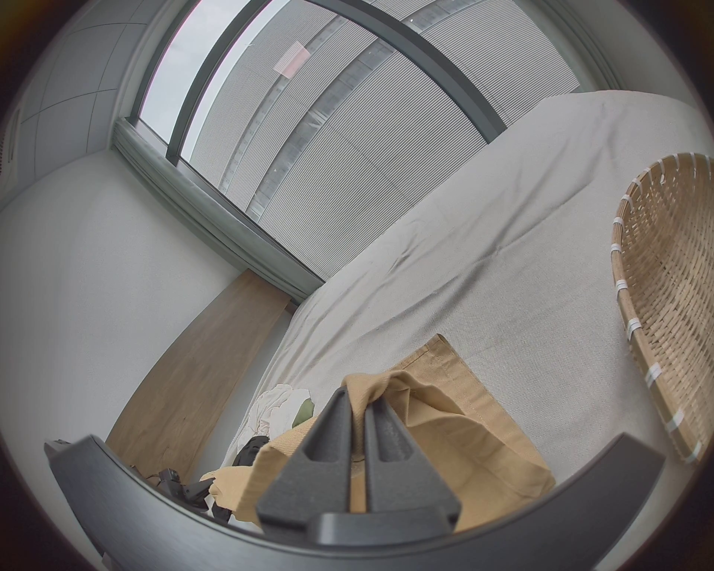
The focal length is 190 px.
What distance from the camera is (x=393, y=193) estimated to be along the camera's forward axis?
98.4cm

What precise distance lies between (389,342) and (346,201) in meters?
0.93

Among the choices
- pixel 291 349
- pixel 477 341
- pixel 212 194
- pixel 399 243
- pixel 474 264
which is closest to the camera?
pixel 477 341

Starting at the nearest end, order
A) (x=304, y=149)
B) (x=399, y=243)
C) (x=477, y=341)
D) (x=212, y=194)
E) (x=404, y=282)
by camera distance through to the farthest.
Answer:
(x=477, y=341), (x=404, y=282), (x=399, y=243), (x=304, y=149), (x=212, y=194)

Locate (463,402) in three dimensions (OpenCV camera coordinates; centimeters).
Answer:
(11.8, 12.7, 17.4)

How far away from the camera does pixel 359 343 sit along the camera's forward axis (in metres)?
0.43

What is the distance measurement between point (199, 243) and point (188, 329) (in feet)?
2.29

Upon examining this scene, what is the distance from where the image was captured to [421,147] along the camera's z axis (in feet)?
2.74

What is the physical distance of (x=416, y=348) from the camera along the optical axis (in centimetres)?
28.9

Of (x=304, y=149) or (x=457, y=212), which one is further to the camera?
(x=304, y=149)

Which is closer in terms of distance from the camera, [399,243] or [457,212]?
[457,212]

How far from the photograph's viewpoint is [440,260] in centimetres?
39.6

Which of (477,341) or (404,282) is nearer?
(477,341)

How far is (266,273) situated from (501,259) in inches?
51.11

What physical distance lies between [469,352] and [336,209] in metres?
1.06

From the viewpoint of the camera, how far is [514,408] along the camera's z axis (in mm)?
129

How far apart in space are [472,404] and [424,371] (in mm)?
82

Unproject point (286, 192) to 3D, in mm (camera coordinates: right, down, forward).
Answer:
(-426, -581, 1076)

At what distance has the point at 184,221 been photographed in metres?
1.08

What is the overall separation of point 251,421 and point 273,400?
0.330 feet

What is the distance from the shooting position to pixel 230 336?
93.7cm

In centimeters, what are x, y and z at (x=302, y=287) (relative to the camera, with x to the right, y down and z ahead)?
(-36.9, 0.6, 130.1)

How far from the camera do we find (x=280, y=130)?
0.88 m
